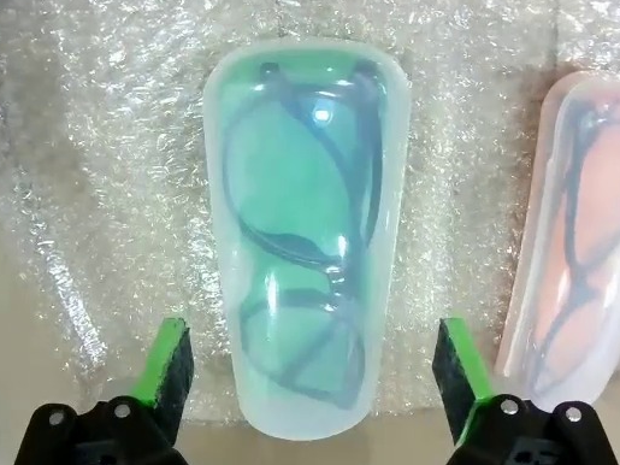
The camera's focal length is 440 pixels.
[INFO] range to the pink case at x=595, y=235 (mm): 142
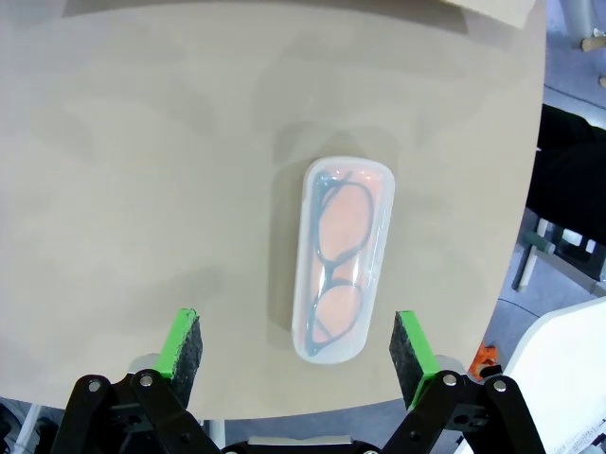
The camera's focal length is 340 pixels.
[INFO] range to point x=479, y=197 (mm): 270
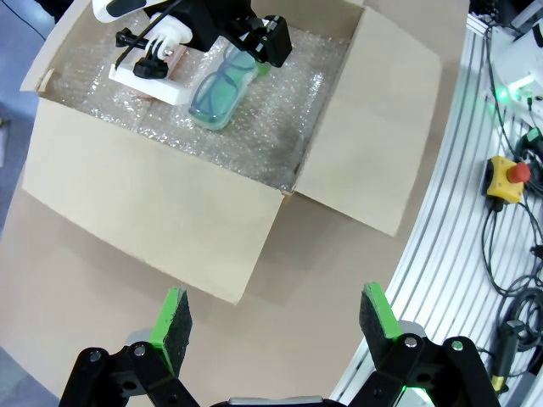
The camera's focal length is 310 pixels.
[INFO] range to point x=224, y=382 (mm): 369
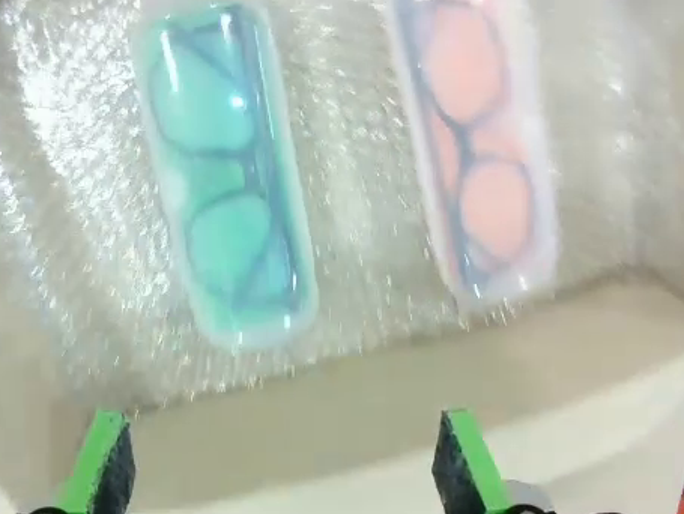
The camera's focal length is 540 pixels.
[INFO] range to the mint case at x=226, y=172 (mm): 230
